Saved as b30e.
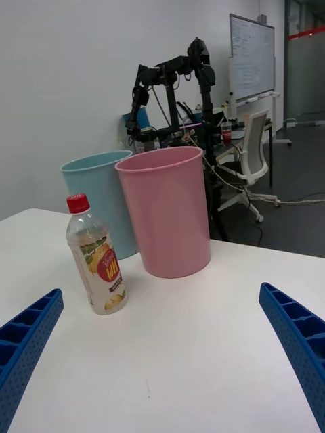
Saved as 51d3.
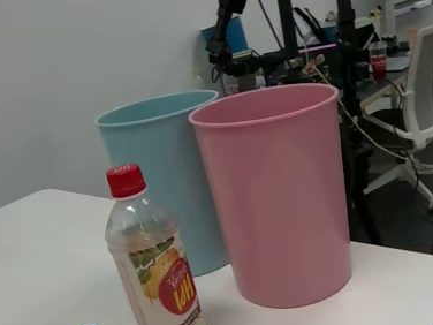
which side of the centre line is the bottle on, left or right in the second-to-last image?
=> left
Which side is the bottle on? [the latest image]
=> left
